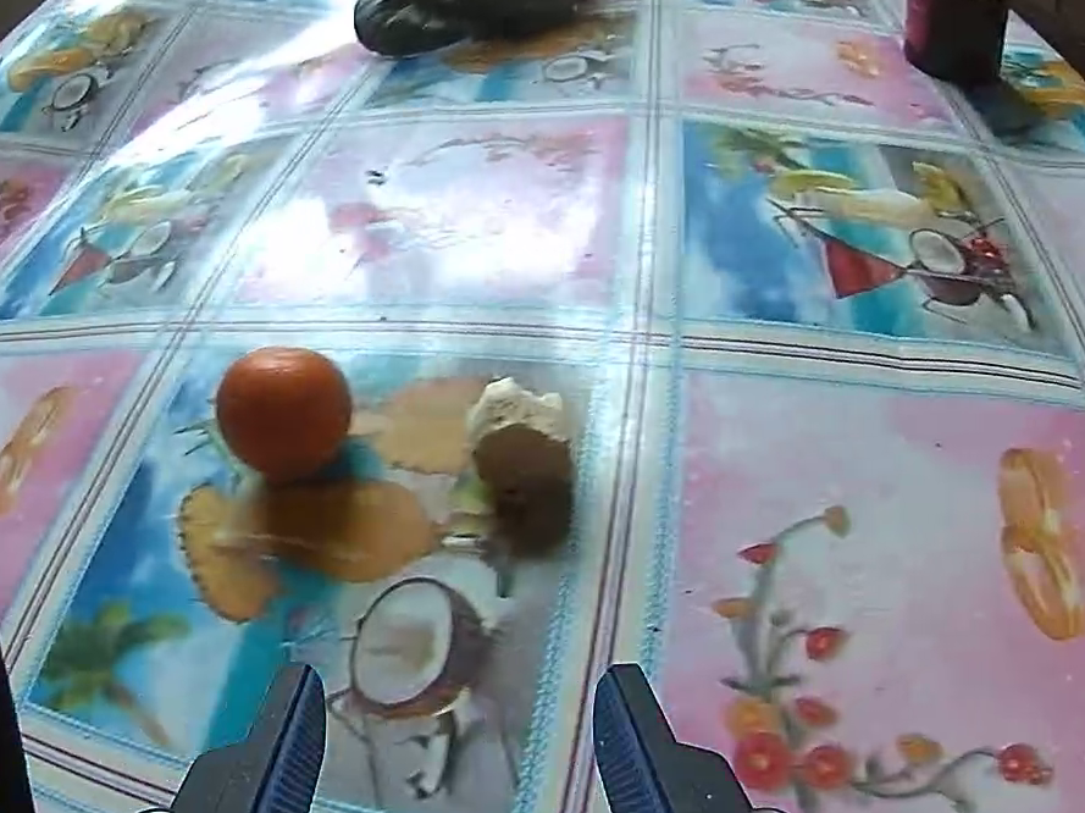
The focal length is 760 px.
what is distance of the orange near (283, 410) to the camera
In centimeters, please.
17.6 cm
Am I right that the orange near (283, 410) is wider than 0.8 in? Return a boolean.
true
